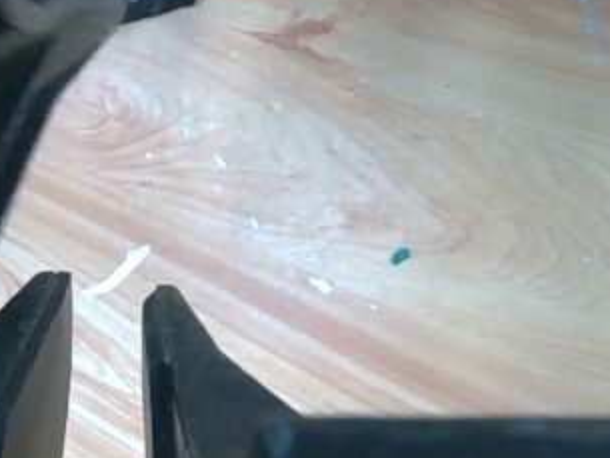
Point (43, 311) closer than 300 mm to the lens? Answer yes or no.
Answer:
yes
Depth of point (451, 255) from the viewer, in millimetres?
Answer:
239 mm, roughly.
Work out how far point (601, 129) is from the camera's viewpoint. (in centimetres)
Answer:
Its depth is about 21.8 cm.
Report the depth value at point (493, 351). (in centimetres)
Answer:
It's 24.0 cm away.
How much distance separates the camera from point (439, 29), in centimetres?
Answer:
Maybe 22.6 cm.
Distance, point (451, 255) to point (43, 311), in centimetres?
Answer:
Close to 14.1 cm.
